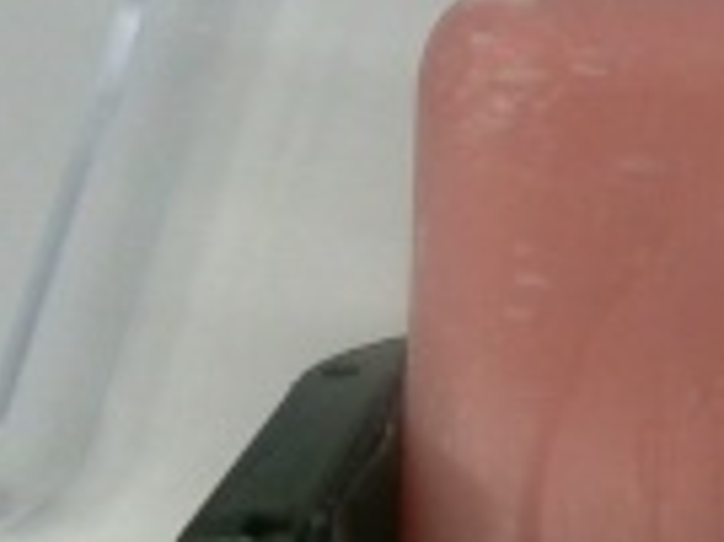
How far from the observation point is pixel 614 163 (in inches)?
2.79

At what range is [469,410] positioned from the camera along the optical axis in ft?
0.24

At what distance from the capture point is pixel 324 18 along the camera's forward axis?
20.6 centimetres

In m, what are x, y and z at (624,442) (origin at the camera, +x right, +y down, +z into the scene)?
(0.016, 0.010, 0.068)

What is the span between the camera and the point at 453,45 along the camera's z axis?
79mm

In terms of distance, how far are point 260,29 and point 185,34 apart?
0.01 meters

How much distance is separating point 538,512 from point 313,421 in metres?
0.02

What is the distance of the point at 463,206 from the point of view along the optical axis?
2.96 inches

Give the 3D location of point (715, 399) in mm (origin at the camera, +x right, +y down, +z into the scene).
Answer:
(21, 8, 67)

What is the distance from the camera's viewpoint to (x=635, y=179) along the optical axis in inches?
2.77

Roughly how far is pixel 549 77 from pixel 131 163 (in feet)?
0.47

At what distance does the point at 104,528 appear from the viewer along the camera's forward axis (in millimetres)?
190

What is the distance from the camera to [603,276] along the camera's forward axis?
0.07m

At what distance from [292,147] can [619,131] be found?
5.19 inches

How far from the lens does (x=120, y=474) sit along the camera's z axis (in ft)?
0.63

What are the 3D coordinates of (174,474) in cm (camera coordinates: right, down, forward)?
(-2.8, 3.2, 18.9)
